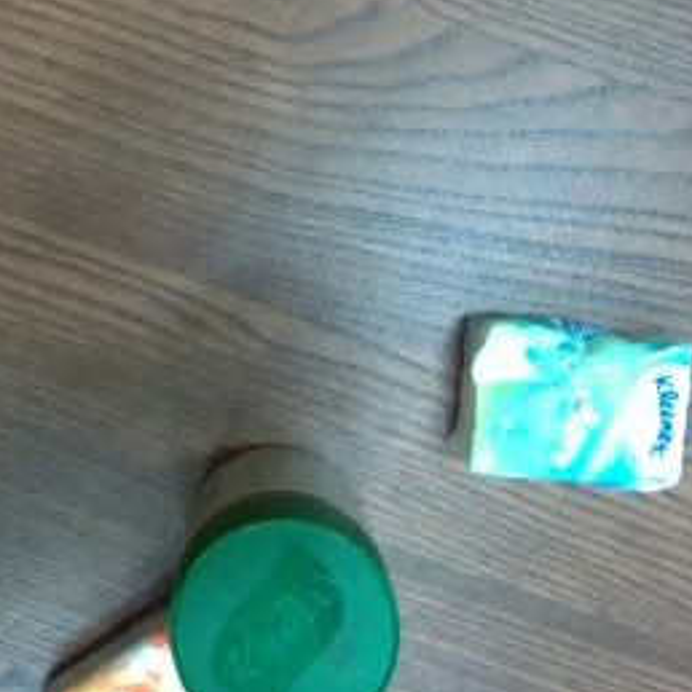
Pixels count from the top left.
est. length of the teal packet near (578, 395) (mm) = 75
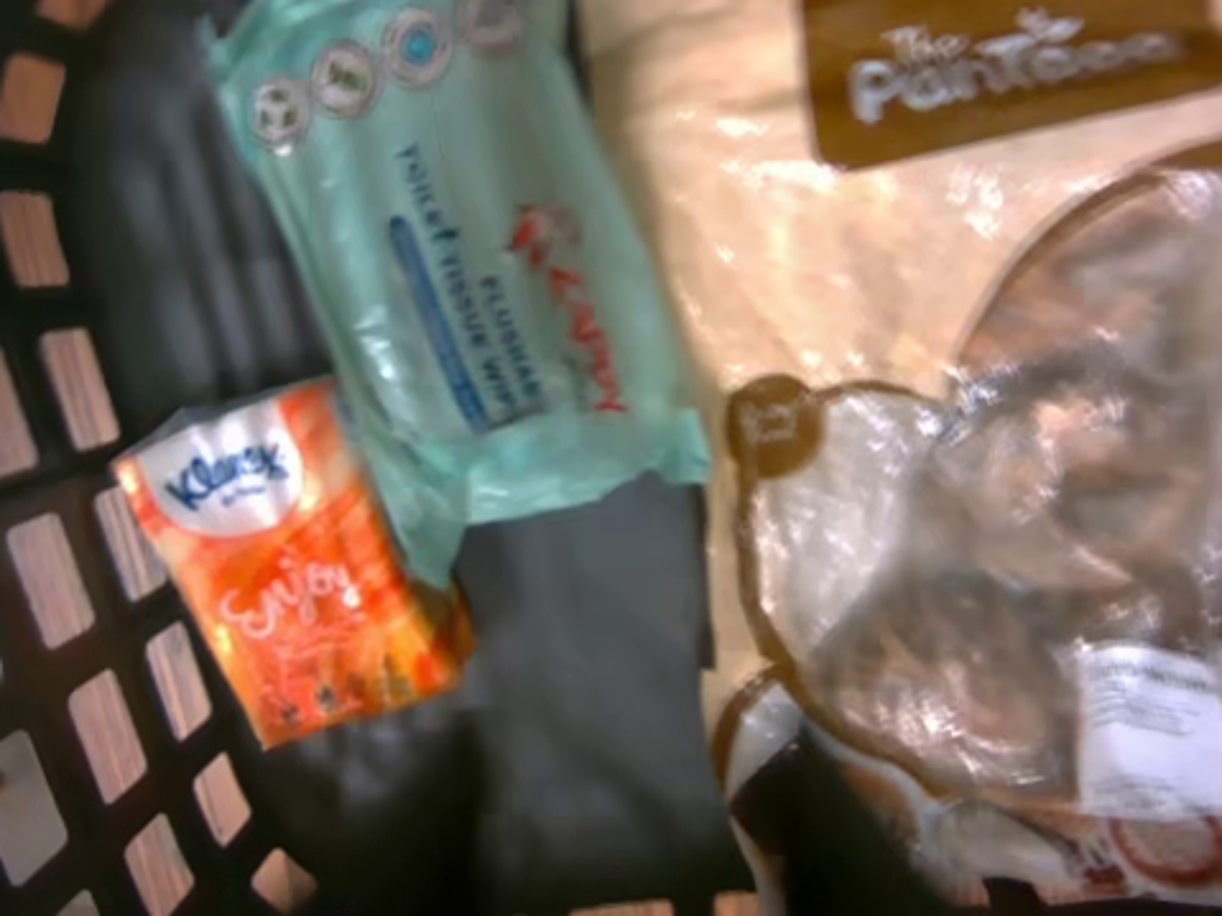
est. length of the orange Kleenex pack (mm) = 76
